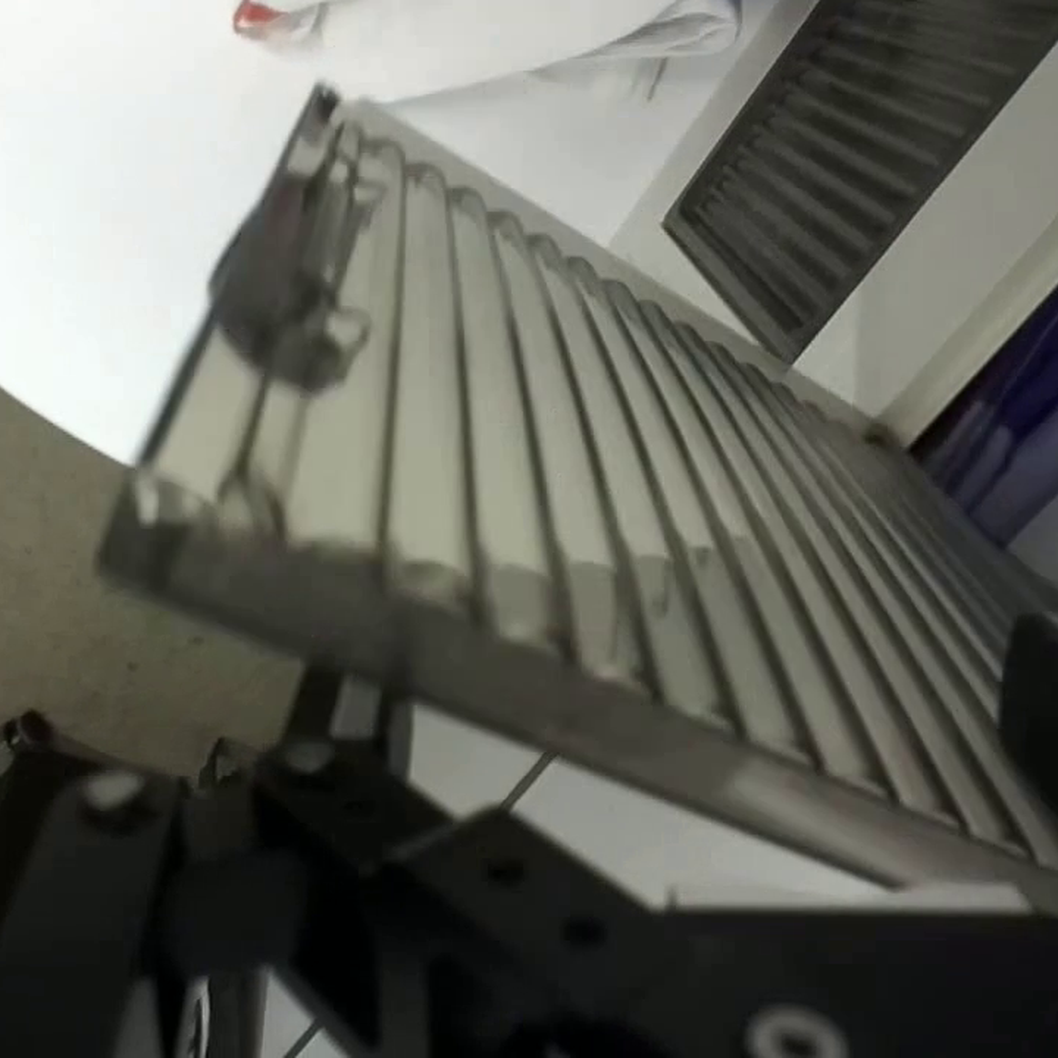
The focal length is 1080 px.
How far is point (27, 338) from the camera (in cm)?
61.1
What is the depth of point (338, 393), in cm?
14.7
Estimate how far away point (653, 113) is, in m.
0.569
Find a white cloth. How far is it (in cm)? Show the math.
Position in the image: (398, 49)
Edge pixels: (282, 50), (719, 50)
Size in pixels = 719 - 282 = 437 px
Actual size: about 20.7 cm
Distance = focal length * actual size / size in pixels = 1080 * 20.7 / 437 = 51.2 cm
